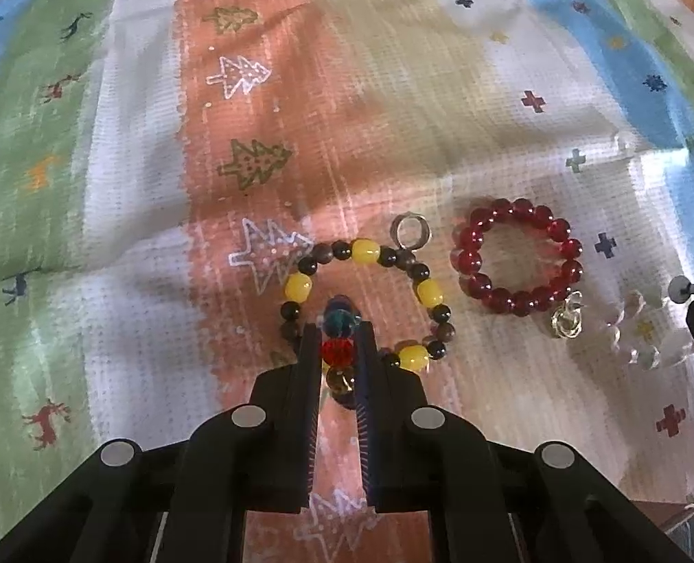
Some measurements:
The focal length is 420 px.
**Estimate depth: point <252, 166>. Report lengths in mm. Digits only.**
228

**camera to point <151, 319> distance pls
Report lengths in mm. Digits only.**
192

**Kindly provide the distance between point <447, 464> and point <646, 328>. Report lengths in mm. Digits only.**
206

